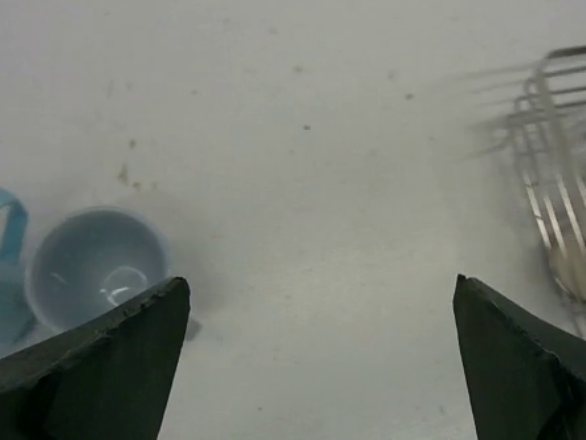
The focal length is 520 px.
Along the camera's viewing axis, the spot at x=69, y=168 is 45 centimeters out.
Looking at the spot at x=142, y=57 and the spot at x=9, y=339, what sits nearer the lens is the spot at x=9, y=339.
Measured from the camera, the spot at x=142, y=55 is 48 centimeters away.
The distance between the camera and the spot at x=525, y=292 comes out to 45 centimeters.
